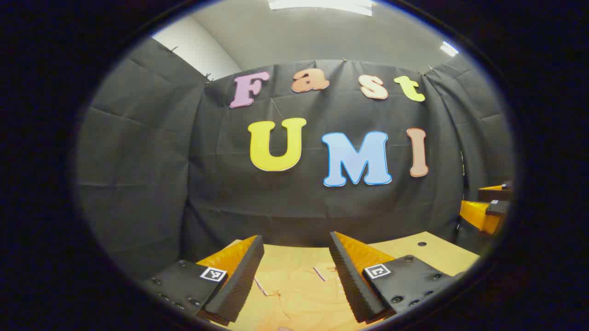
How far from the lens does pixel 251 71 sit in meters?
0.464

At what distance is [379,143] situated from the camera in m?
0.423

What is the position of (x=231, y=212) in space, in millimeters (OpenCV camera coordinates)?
(-253, 195, 530)

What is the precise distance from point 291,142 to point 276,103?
0.186 meters

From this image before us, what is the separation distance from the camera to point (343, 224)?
469mm

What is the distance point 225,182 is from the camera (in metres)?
0.531

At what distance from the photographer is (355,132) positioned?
0.442m

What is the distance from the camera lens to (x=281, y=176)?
0.492 m

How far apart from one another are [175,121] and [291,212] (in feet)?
2.347

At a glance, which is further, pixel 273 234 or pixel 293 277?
pixel 273 234

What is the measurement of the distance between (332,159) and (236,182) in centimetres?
35.5

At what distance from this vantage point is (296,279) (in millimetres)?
281

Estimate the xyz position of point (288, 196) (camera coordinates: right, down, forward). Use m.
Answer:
(-0.019, 0.104, 0.489)

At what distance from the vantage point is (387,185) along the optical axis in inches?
17.19

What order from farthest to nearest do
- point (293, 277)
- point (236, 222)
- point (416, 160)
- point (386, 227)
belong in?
1. point (236, 222)
2. point (386, 227)
3. point (416, 160)
4. point (293, 277)

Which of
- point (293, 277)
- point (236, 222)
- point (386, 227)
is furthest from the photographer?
point (236, 222)

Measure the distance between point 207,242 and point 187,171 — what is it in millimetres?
437

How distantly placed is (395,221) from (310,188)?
0.377m

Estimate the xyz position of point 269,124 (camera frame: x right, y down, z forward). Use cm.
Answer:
(-9.0, -18.2, 50.2)

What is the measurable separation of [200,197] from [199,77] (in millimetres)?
731

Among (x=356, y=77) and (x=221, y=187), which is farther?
(x=221, y=187)

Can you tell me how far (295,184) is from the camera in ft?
1.600

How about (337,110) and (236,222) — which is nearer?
(337,110)
